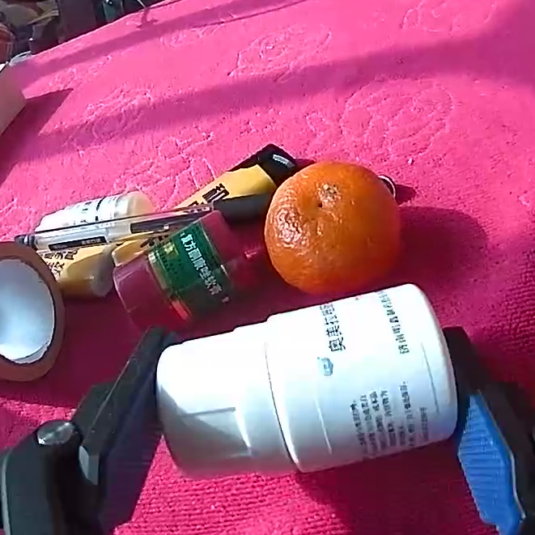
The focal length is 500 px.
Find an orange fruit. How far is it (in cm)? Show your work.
Location: (331, 220)
Edge pixels: (265, 227), (400, 227)
Size in pixels = 400 - 265 = 135 px
True size ≈ 3.9 cm
Distance = focal length · true size / size in pixels = 500 · 3.9 / 135 = 14.4 cm
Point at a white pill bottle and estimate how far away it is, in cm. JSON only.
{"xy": [331, 384], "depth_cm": 8.8}
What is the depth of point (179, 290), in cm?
14.4
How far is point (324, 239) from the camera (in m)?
0.137
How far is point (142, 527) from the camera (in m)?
0.113
